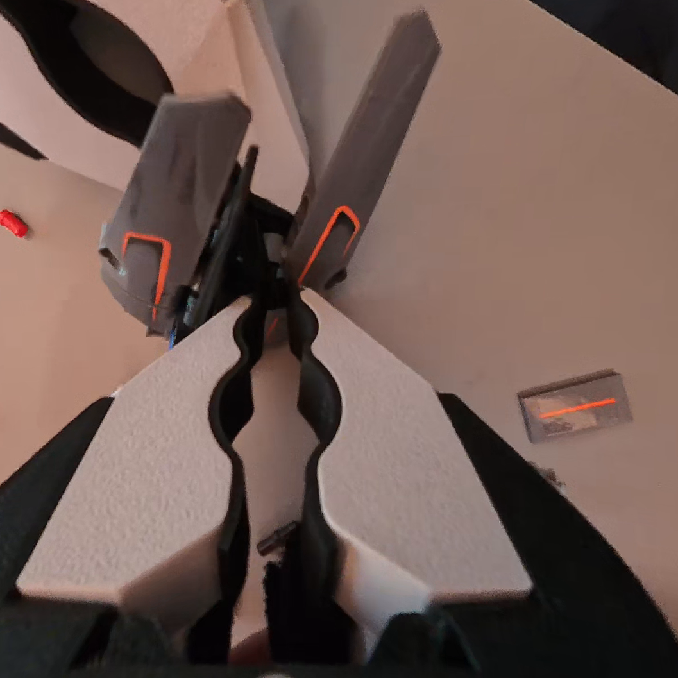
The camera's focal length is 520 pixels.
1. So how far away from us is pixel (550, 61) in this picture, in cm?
Roughly 18.2 cm.
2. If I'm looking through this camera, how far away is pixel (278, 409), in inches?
Roughly 7.0 in.
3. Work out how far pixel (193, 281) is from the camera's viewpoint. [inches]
Roughly 5.1 in.
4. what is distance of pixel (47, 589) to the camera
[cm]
Roughly 5.9 cm.
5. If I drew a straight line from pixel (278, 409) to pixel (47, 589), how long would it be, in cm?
Roughly 12.1 cm.
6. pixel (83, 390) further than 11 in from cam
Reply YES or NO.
NO.
